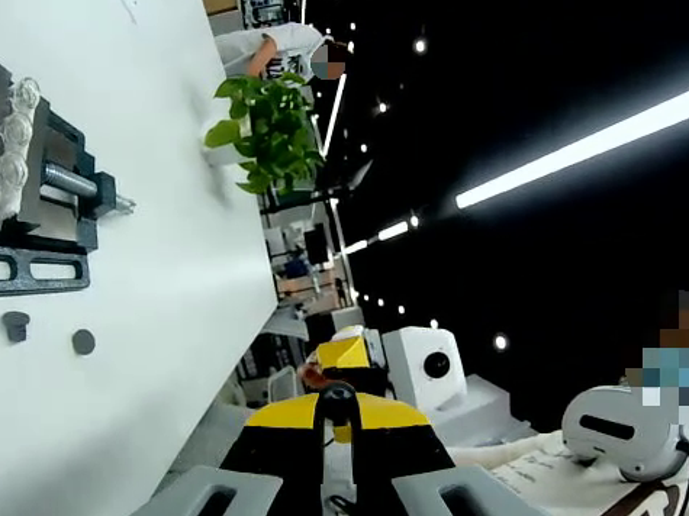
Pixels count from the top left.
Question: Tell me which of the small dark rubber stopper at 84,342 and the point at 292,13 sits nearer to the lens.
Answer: The small dark rubber stopper at 84,342.

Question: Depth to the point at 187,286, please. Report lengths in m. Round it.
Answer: 0.42 meters.

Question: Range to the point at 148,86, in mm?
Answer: 342 millimeters.

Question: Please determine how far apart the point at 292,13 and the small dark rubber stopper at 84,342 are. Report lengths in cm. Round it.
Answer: 675 centimeters.

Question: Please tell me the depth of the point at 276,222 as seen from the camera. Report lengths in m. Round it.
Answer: 5.58 meters.

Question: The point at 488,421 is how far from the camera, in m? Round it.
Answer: 2.75 meters.

